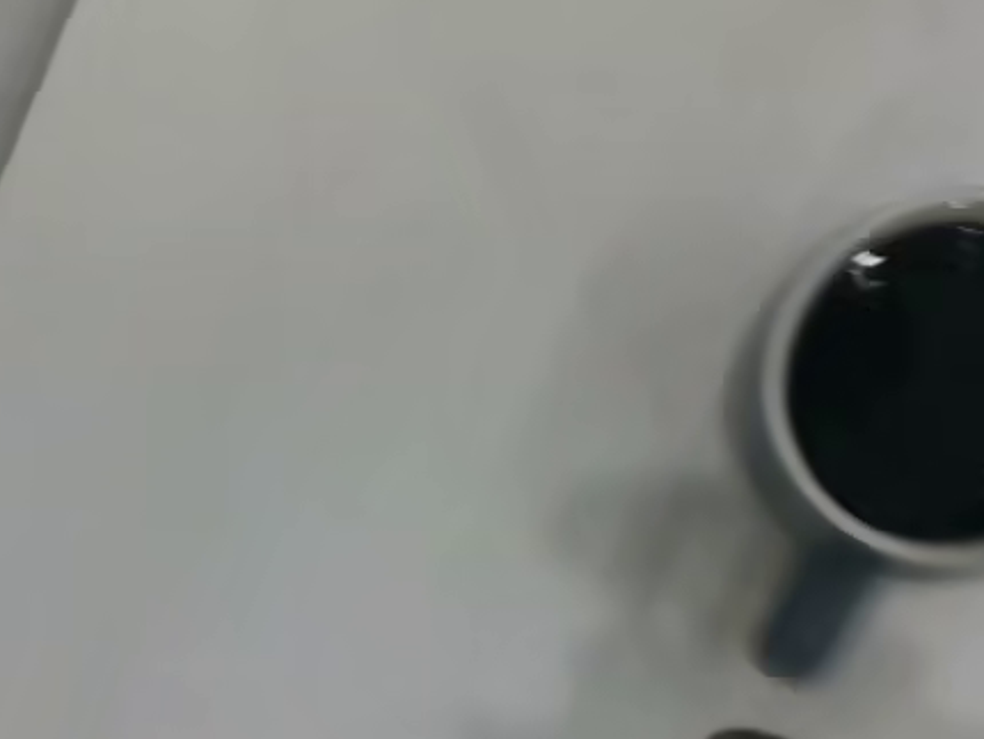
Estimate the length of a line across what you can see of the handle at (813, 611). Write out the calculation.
Real span: about 2.0 cm
Edges: (781, 595), (848, 628)
Span in pixels = sqrt((848 - 781)^2 + (628 - 595)^2) = 75 px
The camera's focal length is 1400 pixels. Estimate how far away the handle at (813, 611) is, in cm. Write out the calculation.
Distance from the camera = focal length * real span / span in pixels = 1400 * 2.0 / 75 = 37.3 cm
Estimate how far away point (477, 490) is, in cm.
42.0
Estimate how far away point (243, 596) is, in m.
0.43
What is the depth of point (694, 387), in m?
0.41
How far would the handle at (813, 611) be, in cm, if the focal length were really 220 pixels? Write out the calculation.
Distance from the camera = focal length * real span / span in pixels = 220 * 2.0 / 75 = 5.9 cm
